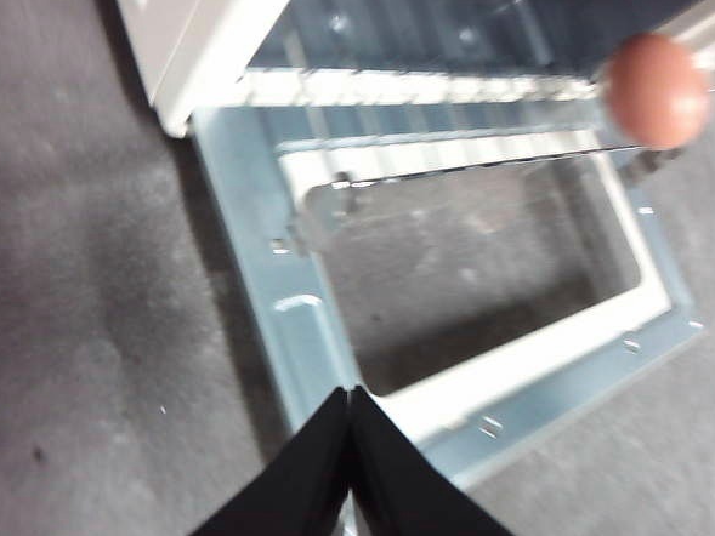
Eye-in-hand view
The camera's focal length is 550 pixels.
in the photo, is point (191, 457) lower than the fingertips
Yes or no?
Yes.
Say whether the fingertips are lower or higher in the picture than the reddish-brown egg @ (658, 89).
The fingertips are lower in the picture.
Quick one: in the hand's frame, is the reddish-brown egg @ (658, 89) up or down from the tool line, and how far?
It's 6 cm up.
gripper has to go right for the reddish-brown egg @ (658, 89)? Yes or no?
yes
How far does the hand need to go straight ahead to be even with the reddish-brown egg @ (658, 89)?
19 cm along the approach axis.
